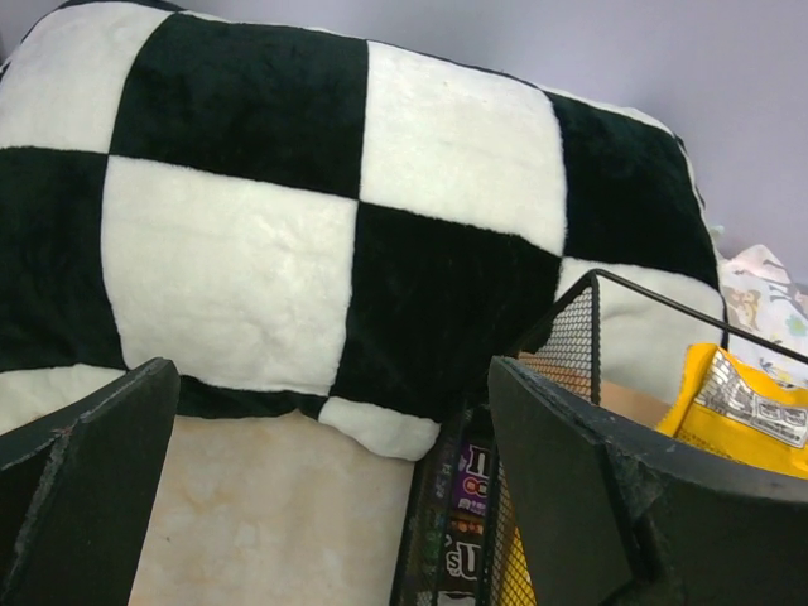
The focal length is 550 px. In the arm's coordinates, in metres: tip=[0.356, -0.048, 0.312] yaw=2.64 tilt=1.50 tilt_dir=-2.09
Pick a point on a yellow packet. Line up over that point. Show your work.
Yellow packet: pixel (778, 428)
Spot straight below the gripper: (234, 569)
Offset right in the picture ≈ 0.183 m
Offset up in the picture ≈ 0.012 m
Picture right, in the arm's axes = (cos(yaw), sin(yaw)) = (cos(2.64), sin(2.64)) = (-0.877, 0.481)
Picture up, in the arm's axes = (-sin(yaw), cos(yaw)) = (-0.481, -0.877)
Move = offset right × picture right + offset up × picture up = 0.183 × (-0.877, 0.481) + 0.012 × (-0.481, -0.877) = (-0.166, 0.077) m
Goal = tip + move = (0.356, -0.048) + (-0.166, 0.077) = (0.190, 0.029) m
Length of the move = √((-0.166)² + 0.077²) = 0.183 m
Lined up already (within 0.02 m)? 0.183 ≥ 0.02, so no
